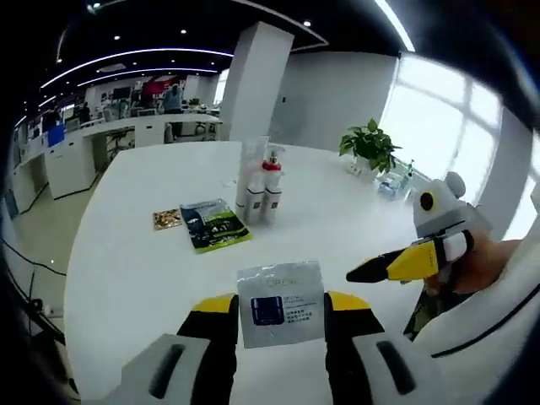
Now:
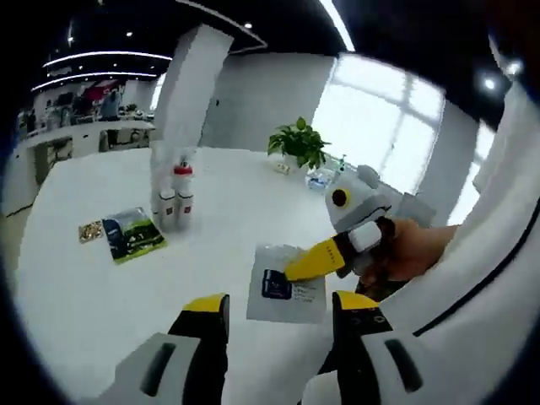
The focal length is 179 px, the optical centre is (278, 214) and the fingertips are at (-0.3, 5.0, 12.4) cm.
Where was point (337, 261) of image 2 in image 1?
[433, 268]
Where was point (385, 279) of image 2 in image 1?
[448, 291]
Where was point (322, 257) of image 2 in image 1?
[422, 262]
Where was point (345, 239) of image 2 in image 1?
[440, 246]
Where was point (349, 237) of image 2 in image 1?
[444, 245]
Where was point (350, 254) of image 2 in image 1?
[441, 262]
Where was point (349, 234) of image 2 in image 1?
[443, 242]
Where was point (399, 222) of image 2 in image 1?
[475, 234]
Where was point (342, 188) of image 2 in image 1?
[431, 193]
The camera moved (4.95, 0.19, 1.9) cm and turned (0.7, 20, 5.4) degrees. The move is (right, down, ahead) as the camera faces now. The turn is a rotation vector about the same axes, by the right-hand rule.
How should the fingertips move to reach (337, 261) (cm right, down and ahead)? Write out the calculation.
In image 1: (433, 268)
Lens distortion: too large to triangulate
Estimated depth ≈ 13.1 cm
Right of the camera ≈ 4.6 cm
Down from the camera ≈ 3.7 cm
Offset = (right, down, depth) - fingertips = (4.6, 3.7, 13.1) - (-0.3, 5.0, 12.4) = (4.9, -1.3, 0.7) cm
Between the fingers? maybe
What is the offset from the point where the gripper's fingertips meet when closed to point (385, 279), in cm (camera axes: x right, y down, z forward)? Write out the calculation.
In image 1: (448, 291)
Lens distortion: too large to triangulate
Estimated depth ≈ 18.8 cm
Right of the camera ≈ 13.7 cm
Down from the camera ≈ 8.4 cm
Offset = (right, down, depth) - fingertips = (13.7, 8.4, 18.8) - (-0.3, 5.0, 12.4) = (14.0, 3.4, 6.4) cm
Between the fingers? no
